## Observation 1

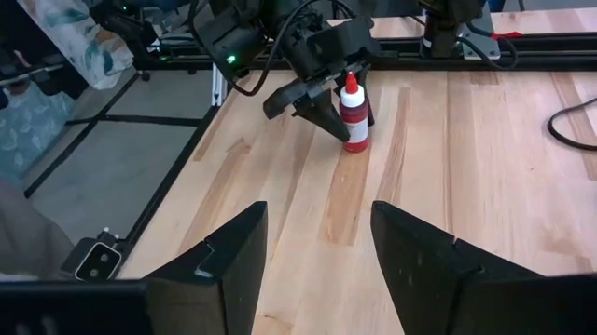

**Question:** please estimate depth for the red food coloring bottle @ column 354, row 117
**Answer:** 381 mm

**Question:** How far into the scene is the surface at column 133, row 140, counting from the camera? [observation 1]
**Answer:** 1892 mm

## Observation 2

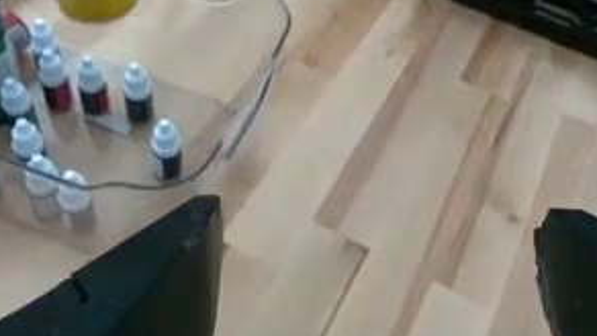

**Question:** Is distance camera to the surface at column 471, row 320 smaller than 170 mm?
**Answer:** no

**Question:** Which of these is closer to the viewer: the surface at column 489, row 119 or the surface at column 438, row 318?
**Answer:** the surface at column 438, row 318

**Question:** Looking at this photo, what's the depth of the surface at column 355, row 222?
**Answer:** 447 mm

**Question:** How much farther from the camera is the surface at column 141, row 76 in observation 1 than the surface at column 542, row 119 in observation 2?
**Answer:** 1890 mm

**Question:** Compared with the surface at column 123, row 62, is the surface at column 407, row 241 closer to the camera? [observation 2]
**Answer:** yes

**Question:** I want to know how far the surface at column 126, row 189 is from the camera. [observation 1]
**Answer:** 1629 mm

